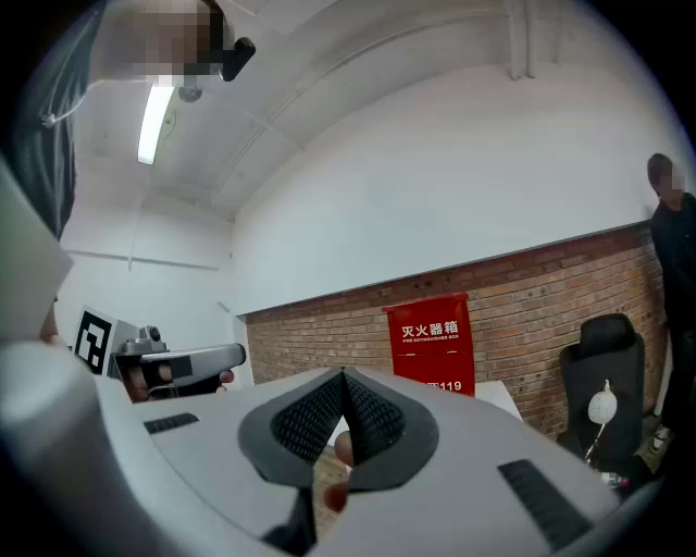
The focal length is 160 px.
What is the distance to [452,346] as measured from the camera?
1.807 feet

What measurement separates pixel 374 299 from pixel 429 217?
2.059 ft

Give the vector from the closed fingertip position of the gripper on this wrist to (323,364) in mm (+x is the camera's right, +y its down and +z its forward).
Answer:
(-203, 662, 1213)

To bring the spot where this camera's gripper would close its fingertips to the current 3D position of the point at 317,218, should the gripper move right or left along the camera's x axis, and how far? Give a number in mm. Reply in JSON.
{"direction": "left", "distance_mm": 249}

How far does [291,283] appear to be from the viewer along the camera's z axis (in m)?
1.395

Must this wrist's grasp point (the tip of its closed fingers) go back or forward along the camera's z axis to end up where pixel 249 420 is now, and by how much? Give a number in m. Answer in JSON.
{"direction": "back", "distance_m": 0.063}

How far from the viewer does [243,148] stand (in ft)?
4.387

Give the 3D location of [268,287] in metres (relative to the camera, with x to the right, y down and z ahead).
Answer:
(-0.819, 0.062, 1.590)

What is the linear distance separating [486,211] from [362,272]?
0.788 meters

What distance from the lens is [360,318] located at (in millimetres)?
1170

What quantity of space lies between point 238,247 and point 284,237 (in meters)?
1.145

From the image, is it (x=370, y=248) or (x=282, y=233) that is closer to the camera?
(x=370, y=248)

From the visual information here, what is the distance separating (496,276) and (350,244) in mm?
914

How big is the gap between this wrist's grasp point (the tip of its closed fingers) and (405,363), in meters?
0.663

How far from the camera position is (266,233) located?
1704mm

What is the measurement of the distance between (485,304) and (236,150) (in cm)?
262.4

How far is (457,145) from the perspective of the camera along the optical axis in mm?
737

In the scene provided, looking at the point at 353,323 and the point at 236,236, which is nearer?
the point at 353,323

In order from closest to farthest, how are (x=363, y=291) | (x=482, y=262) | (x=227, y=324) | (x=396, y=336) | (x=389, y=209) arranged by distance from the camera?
(x=396, y=336) → (x=482, y=262) → (x=389, y=209) → (x=363, y=291) → (x=227, y=324)

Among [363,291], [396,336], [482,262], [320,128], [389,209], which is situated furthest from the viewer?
[320,128]

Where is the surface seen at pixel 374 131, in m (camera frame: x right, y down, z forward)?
(0.218, -1.232, 1.061)

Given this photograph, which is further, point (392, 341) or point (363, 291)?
point (363, 291)

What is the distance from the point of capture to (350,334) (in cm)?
120.5

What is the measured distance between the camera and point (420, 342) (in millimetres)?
621

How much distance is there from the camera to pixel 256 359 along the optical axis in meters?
1.931

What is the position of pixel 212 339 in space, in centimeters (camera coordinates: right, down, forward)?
(-178.5, 76.9, 174.8)

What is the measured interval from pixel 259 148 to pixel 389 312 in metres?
2.103
